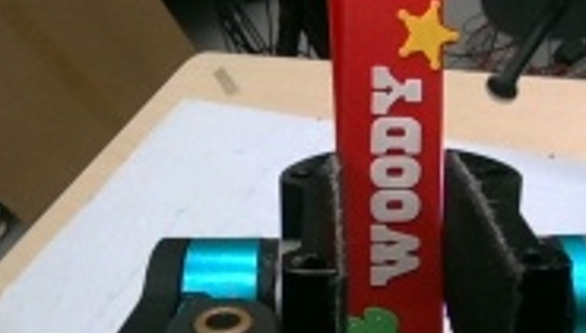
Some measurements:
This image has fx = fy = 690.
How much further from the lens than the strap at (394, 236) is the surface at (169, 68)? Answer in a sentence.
Along the viewing axis, the surface at (169, 68) lies beyond the strap at (394, 236) by 197.8 cm.
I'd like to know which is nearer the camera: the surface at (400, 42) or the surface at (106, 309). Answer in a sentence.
Of the surface at (106, 309) and the surface at (400, 42), the one nearer the lens is the surface at (400, 42).
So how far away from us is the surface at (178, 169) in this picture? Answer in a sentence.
The scene depth at the surface at (178, 169) is 59.8 cm.
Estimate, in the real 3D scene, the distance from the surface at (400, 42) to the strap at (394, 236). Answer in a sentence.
A string stretched from the surface at (400, 42) to the strap at (394, 236) would measure 2.7 cm.
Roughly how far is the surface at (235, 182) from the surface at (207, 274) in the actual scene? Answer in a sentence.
A string stretched from the surface at (235, 182) to the surface at (207, 274) would measure 46.2 cm.
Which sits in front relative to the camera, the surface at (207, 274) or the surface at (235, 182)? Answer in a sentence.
Weighing the surface at (207, 274) against the surface at (235, 182) for camera distance, the nearer is the surface at (207, 274).
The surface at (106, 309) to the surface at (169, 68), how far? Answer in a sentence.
The vector from the surface at (106, 309) to the surface at (169, 68) has a length of 162.7 cm.
